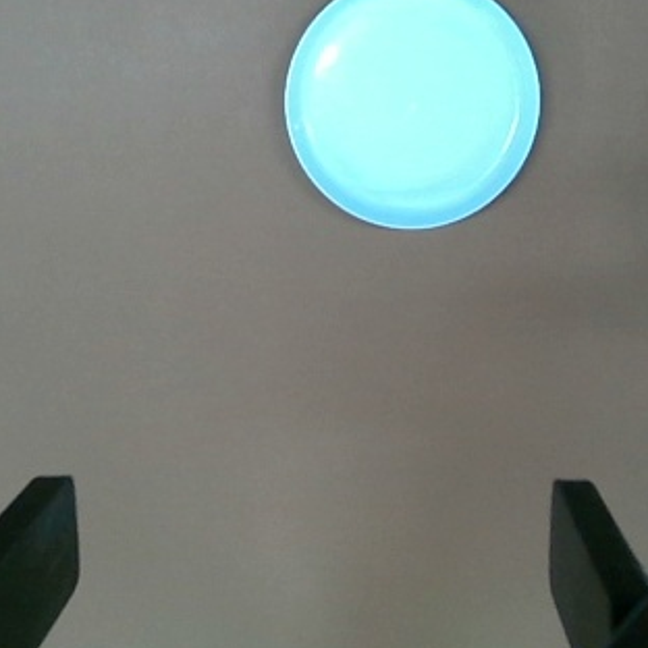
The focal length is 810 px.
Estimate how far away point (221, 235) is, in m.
0.63
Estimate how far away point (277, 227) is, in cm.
62.5
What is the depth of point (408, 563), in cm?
66.7
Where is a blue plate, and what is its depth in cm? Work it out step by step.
Location: (414, 96)
Edges: (285, 100), (538, 100)
Size in the image = 538 - 285 = 253 px
Real size ~ 18.5 cm
Distance from the camera = focal length * real size / size in the image = 810 * 18.5 / 253 = 59.2 cm
